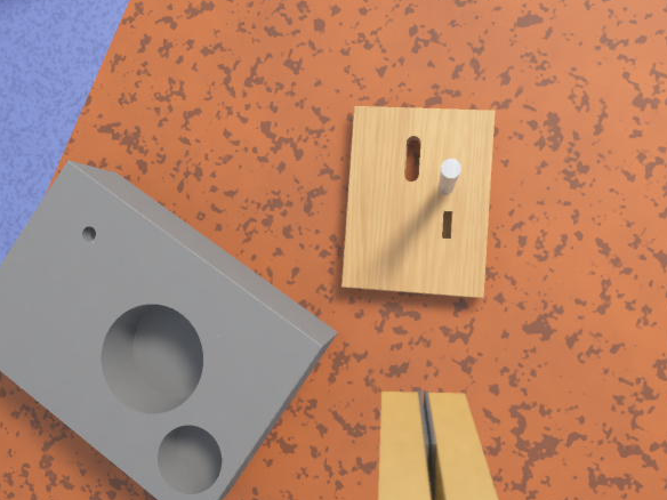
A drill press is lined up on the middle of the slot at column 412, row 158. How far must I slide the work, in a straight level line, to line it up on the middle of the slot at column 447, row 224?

Approx. 3.9 centimeters.

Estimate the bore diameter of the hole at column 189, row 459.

Approx. 3.3 centimeters.

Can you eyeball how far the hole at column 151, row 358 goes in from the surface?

Approx. 2.5 centimeters.

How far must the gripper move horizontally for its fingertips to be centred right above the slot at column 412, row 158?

Approx. 9.7 centimeters.

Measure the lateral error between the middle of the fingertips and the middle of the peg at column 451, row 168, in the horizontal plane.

Approx. 8.2 centimeters.

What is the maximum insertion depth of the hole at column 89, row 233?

Approx. 0.6 centimeters.

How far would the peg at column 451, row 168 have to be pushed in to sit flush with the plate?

Approx. 5.6 centimeters.

